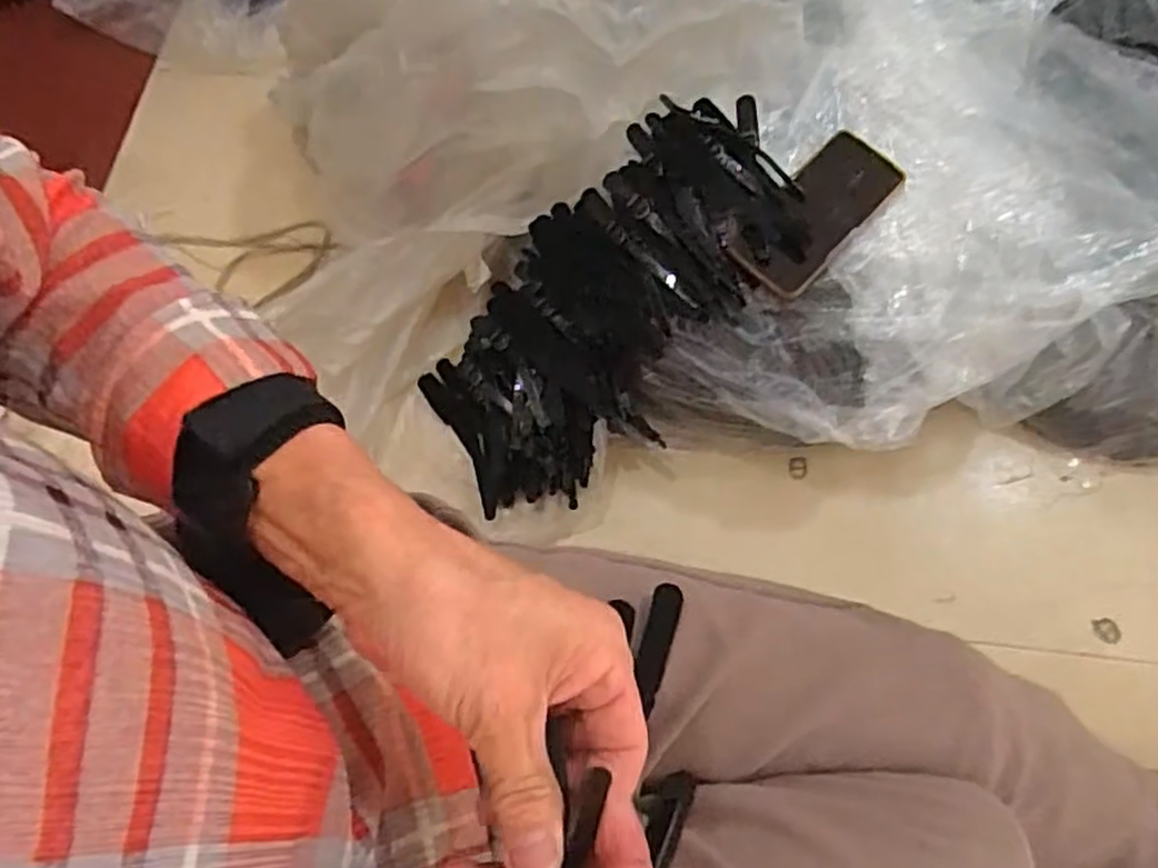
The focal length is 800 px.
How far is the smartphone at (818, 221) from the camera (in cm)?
69.4
